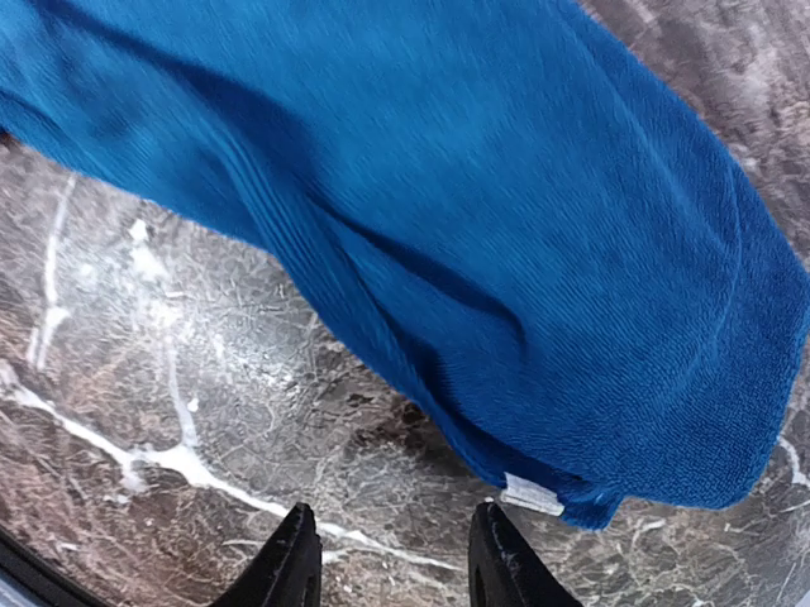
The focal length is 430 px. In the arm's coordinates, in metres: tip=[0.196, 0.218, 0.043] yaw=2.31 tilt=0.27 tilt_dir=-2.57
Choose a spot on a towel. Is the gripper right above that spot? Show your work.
Towel: at (494, 202)
Where the gripper would land: (390, 457)
Gap right in the image ≈ 0.026 m
Gap up in the image ≈ 0.074 m
Image right, in the arm's axes = (cos(yaw), sin(yaw)) = (cos(2.31), sin(2.31)) = (-0.674, 0.739)
Image up, in the arm's axes = (-sin(yaw), cos(yaw)) = (-0.739, -0.674)
Move = gap right × image right + gap up × image up = 0.026 × (-0.674, 0.739) + 0.074 × (-0.739, -0.674) = (-0.072, -0.031) m
Target = tip + move = (0.196, 0.218) + (-0.072, -0.031) = (0.124, 0.187) m
Distance to move = √((-0.072)² + (-0.031)²) = 0.078 m
Lined up (within 0.02 m)? 0.078 ≥ 0.02, so no
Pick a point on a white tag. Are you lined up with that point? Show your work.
White tag: at (522, 492)
Where the gripper would land: (390, 457)
Gap right in the image ≈ 0.040 m
Gap up in the image ≈ -0.009 m
Image right, in the arm's axes = (cos(yaw), sin(yaw)) = (cos(2.31), sin(2.31)) = (-0.674, 0.739)
Image up, in the arm's axes = (-sin(yaw), cos(yaw)) = (-0.739, -0.674)
Move = gap right × image right + gap up × image up = 0.040 × (-0.674, 0.739) + (-0.009) × (-0.739, -0.674) = (-0.020, 0.036) m
Target = tip + move = (0.196, 0.218) + (-0.020, 0.036) = (0.176, 0.254) m
Distance to move = √((-0.020)² + 0.036²) = 0.041 m
Lined up (within 0.02 m)? 0.041 ≥ 0.02, so no
